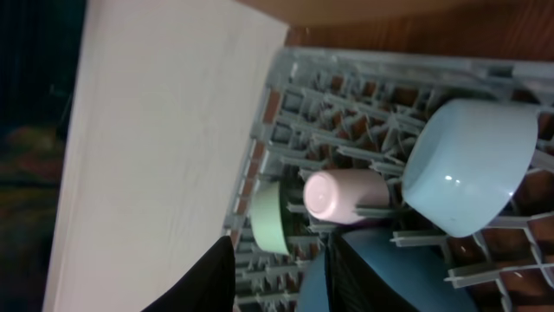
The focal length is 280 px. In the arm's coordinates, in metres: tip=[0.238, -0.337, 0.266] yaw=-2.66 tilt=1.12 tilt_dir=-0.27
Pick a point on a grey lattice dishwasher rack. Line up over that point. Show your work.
Grey lattice dishwasher rack: at (347, 113)
Where the gripper would land: (535, 237)
Offset right in the image ~ -0.195 m
Offset up in the image ~ 0.176 m
Image right, in the arm's axes = (cos(yaw), sin(yaw)) = (cos(-2.66), sin(-2.66)) = (-0.886, -0.463)
Image up, in the arm's axes = (-sin(yaw), cos(yaw)) = (0.463, -0.886)
Move = offset right * image right + offset up * image up = -0.195 * (-0.886, -0.463) + 0.176 * (0.463, -0.886) = (0.254, -0.066) m
Target = tip + move = (0.238, -0.337) + (0.254, -0.066) = (0.492, -0.403) m
Distance to move = sqrt(0.254**2 + (-0.066)**2) = 0.262 m
Lined up to begin with (within 0.02 m)? 0.262 >= 0.02, so no
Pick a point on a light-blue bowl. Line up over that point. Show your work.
Light-blue bowl: at (468, 165)
Where the gripper would land: (535, 237)
Offset right in the image ~ -0.008 m
Offset up in the image ~ 0.054 m
Image right, in the arm's axes = (cos(yaw), sin(yaw)) = (cos(-2.66), sin(-2.66)) = (-0.886, -0.463)
Image up, in the arm's axes = (-sin(yaw), cos(yaw)) = (0.463, -0.886)
Move = offset right * image right + offset up * image up = -0.008 * (-0.886, -0.463) + 0.054 * (0.463, -0.886) = (0.032, -0.044) m
Target = tip + move = (0.238, -0.337) + (0.032, -0.044) = (0.270, -0.381) m
Distance to move = sqrt(0.032**2 + (-0.044)**2) = 0.054 m
Lined up to begin with (within 0.02 m)? 0.054 >= 0.02, so no
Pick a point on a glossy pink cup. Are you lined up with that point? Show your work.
Glossy pink cup: at (341, 195)
Where the gripper would land: (535, 237)
Offset right in the image ~ -0.137 m
Offset up in the image ~ 0.041 m
Image right, in the arm's axes = (cos(yaw), sin(yaw)) = (cos(-2.66), sin(-2.66)) = (-0.886, -0.463)
Image up, in the arm's axes = (-sin(yaw), cos(yaw)) = (0.463, -0.886)
Move = offset right * image right + offset up * image up = -0.137 * (-0.886, -0.463) + 0.041 * (0.463, -0.886) = (0.140, 0.027) m
Target = tip + move = (0.238, -0.337) + (0.140, 0.027) = (0.378, -0.310) m
Distance to move = sqrt(0.140**2 + 0.027**2) = 0.143 m
Lined up (within 0.02 m)? 0.143 >= 0.02, so no
